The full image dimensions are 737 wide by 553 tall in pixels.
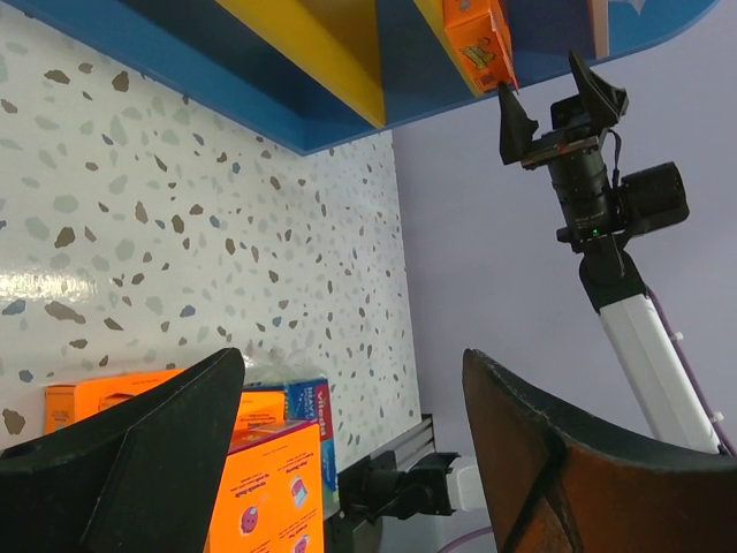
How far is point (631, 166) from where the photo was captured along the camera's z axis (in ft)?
2.588

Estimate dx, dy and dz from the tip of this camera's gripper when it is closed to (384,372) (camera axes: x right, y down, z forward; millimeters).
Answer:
(23, 141, 656)

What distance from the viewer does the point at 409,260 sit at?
0.979m

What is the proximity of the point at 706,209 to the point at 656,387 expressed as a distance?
424 millimetres

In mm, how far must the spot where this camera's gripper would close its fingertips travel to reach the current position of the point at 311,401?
283

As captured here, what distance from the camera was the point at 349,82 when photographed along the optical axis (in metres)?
0.517

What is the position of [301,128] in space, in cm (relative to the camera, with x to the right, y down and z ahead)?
(-10.8, -21.8, 64.5)

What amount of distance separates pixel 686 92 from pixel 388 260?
591mm

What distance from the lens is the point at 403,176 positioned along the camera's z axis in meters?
0.991

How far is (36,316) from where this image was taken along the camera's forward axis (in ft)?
1.076

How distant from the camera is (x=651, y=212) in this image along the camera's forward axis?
46.2 centimetres

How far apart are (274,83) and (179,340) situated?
0.367 meters

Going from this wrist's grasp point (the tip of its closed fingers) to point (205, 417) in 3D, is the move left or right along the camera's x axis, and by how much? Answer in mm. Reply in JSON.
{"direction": "left", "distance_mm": 34}

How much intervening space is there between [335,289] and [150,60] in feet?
1.257

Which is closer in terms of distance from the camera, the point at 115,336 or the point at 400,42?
the point at 115,336

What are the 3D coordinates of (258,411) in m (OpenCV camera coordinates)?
(-0.088, 0.099, 0.336)

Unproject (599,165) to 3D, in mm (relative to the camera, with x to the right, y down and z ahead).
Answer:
(233, -119, 464)

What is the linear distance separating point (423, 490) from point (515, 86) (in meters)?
0.506

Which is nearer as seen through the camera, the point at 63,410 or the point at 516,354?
the point at 63,410

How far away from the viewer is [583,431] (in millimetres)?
79

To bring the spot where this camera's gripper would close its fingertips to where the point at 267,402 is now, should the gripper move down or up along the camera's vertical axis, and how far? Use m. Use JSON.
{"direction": "down", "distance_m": 0.070}

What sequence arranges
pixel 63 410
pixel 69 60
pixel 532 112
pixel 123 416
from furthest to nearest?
pixel 532 112, pixel 69 60, pixel 63 410, pixel 123 416

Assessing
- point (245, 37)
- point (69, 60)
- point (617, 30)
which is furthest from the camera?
point (245, 37)

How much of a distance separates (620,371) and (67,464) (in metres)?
0.880

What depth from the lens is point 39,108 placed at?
13.73 inches

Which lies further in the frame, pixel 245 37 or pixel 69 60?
pixel 245 37

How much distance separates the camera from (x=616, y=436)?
77 millimetres
